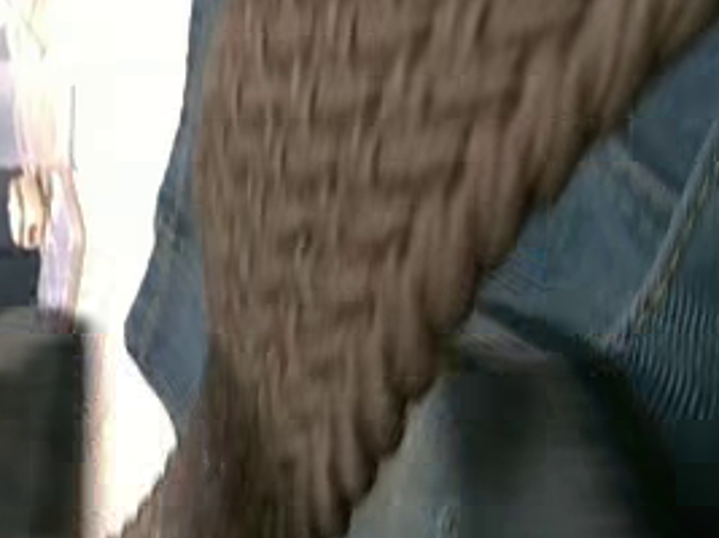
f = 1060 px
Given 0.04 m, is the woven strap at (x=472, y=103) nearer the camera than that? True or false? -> False.
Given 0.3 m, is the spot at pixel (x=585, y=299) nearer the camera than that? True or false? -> True.
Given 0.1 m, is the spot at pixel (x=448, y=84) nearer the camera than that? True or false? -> True.
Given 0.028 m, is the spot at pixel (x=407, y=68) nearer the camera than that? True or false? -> False.
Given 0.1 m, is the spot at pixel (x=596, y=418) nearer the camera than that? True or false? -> True.
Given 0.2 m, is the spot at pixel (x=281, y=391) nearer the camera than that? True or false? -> True.
